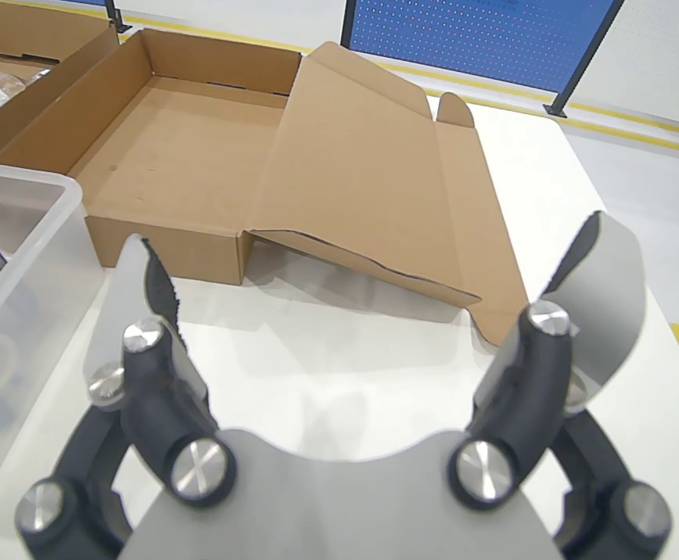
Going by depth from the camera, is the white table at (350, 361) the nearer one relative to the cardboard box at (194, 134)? yes
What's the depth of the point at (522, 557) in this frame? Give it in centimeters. It's 5.4cm away.
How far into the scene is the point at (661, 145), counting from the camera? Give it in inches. Close to 88.5in.
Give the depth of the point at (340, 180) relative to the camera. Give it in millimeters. Around 344mm.
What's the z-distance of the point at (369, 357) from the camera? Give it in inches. Roughly 12.1in.
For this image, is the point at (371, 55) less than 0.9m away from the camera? no
